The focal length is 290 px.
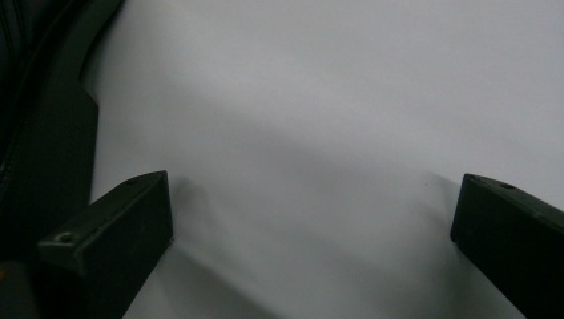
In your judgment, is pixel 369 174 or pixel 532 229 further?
pixel 369 174

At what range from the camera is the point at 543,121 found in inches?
4.98

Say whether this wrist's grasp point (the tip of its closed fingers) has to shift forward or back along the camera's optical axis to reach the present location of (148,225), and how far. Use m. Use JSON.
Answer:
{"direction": "back", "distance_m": 0.035}

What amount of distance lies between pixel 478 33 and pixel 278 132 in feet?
0.38

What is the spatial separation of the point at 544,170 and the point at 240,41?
5.86 inches

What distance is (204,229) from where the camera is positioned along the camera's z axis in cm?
11.2

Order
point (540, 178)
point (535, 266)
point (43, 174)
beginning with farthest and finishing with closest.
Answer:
1. point (540, 178)
2. point (43, 174)
3. point (535, 266)

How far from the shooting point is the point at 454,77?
136 millimetres

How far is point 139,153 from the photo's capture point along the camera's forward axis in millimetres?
133

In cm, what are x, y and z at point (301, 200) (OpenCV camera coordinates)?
(0.8, 1.7, 12.2)

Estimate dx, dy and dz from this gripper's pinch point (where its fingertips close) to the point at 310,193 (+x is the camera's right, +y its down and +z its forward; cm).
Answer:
(0.3, 0.8, 1.0)

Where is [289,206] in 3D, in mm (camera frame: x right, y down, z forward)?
(3, 20, 122)

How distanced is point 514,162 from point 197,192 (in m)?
0.14

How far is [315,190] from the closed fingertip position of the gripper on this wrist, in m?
0.01

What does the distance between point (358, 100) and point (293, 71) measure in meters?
0.03

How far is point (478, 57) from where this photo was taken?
0.459ft

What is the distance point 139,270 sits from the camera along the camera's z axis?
74 millimetres

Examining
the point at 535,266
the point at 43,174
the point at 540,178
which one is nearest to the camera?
the point at 535,266

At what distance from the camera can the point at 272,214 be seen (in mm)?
121

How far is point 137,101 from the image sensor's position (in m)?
0.14

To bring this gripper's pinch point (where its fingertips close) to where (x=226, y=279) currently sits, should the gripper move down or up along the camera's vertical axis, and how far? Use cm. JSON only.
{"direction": "down", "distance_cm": 4.2}

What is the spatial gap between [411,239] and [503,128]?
0.07m

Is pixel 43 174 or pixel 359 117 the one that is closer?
pixel 43 174

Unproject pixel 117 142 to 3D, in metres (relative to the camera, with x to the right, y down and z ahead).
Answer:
(-0.074, -0.007, 0.131)

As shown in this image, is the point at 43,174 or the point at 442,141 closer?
the point at 43,174

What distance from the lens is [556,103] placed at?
0.13 meters
